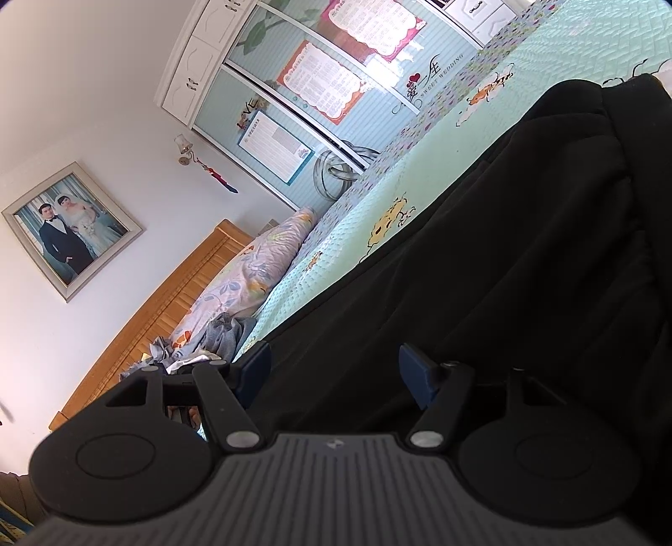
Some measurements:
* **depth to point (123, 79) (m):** 1.824
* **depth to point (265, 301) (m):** 1.315
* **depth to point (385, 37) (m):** 1.732
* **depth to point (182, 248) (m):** 2.012
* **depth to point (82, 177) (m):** 1.672
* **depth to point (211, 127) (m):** 2.575
